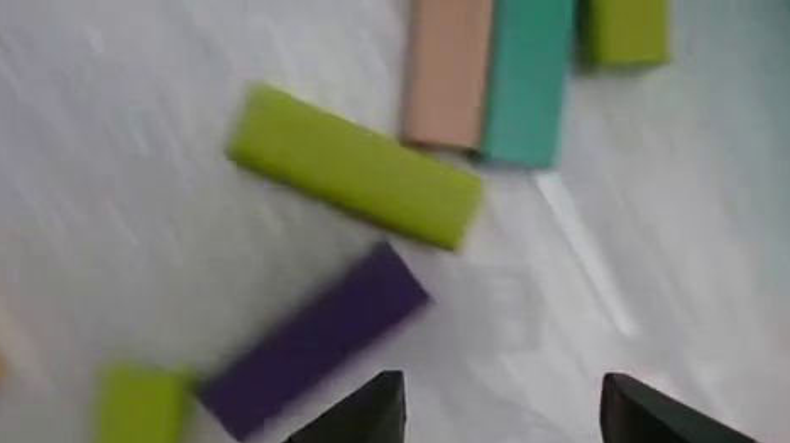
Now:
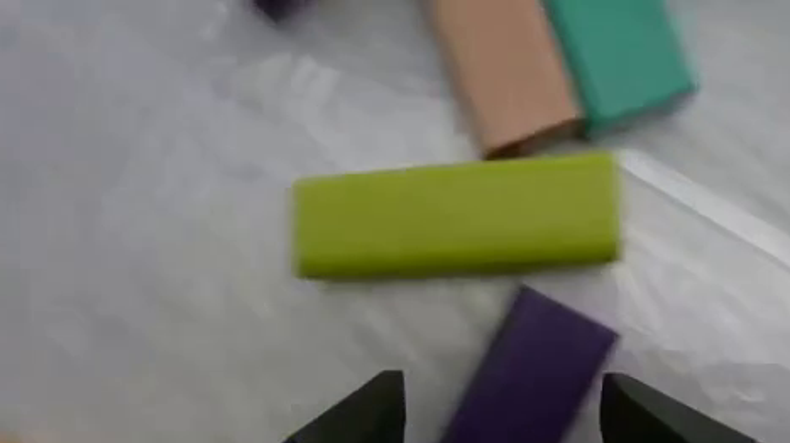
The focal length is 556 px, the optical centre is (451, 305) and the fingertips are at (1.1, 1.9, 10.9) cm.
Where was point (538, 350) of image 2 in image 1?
[378, 287]
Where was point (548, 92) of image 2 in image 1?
[463, 119]
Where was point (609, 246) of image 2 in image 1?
[451, 242]
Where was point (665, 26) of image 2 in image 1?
[556, 112]
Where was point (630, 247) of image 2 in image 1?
[464, 246]
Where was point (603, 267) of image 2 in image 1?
[441, 251]
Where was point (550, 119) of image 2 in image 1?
[456, 140]
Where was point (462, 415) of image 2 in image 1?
[310, 309]
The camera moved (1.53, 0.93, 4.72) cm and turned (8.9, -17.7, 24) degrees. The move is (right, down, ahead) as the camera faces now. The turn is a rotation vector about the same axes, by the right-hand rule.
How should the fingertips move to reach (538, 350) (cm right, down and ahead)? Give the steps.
Same point in image 1: (378, 287)
Lens distortion: small
Corrected for the turn = (378, 287) rotated by (-8.9, 17.7, -24) degrees = (564, 368)
Shift in x = 564 - 538 = 26 px
Pixels from centre = 564 - 451 = 113 px
Depth = (focal length * move right - pixels from centre * move ahead) / shift = (556 * 1.53 - 113 * 4.72) / 26 = (850.68 - 533.36) / 26 = 317.32 / 26 = 12.2 cm
Right of the camera = (x - centre x) * depth / focal length = (538 - 451) * 12.2 / 556 = 1.9 cm
Down from the camera = (y - centre y) * depth / focal length = (350 - 305) * 12.2 / 556 = 1.0 cm
From the fingertips = (right, down, depth) - fingertips = (1.9, 1.0, 12.2) - (1.1, 1.9, 10.9) = (0.8, -0.9, 1.3) cm
Between the fingers? no
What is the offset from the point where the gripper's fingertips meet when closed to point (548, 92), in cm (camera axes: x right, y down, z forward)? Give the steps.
Same point in image 1: (463, 119)
Lens distortion: small
Corrected for the turn = (463, 119) rotated by (-8.9, 17.7, -24) degrees = (572, 180)
Shift in y = 180 - 92 = 88 px
Pixels from centre = 180 - 305 = -125 px
Depth = (focal length * move down - pixels from centre * move ahead) / shift = (556 * 0.93 - (-125) * 4.72) / 88 = (517.08 - (-590)) / 88 = 1107.08 / 88 = 12.6 cm
Right of the camera = (x - centre x) * depth / focal length = (548 - 451) * 12.6 / 556 = 2.2 cm
Down from the camera = (y - centre y) * depth / focal length = (92 - 305) * 12.6 / 556 = -4.8 cm
From the fingertips = (right, down, depth) - fingertips = (2.2, -4.8, 12.6) - (1.1, 1.9, 10.9) = (1.1, -6.7, 1.7) cm
Between the fingers? no
